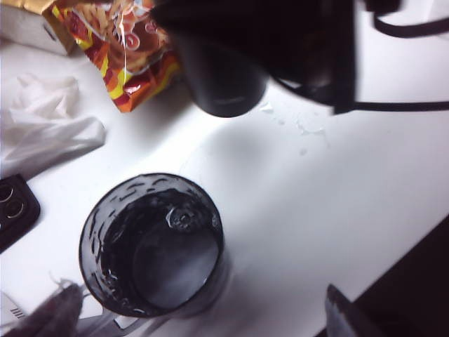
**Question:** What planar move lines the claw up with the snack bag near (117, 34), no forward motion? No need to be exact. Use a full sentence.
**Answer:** Aiming the tool tip at the snack bag without moving forward requires 90 mm left and 47 mm up.

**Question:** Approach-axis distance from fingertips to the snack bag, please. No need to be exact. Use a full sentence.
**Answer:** The approach depth from the fingertips to the snack bag is about 230 mm.

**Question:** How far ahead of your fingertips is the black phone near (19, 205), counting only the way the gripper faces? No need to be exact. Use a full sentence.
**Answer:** To be level with the black phone near (19, 205), the gripper must still advance 157 mm.

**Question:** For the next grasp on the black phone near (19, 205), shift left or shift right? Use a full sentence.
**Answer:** In the photo, the black phone near (19, 205) is found to the left of the gripper.

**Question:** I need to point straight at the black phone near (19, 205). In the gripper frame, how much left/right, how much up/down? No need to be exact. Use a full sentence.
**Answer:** The alignment correction needed for the black phone near (19, 205) in the gripper's own frame is 172 mm left and 79 mm down.

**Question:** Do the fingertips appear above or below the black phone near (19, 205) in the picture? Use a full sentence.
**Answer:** In the picture, the fingertips are below the black phone near (19, 205).

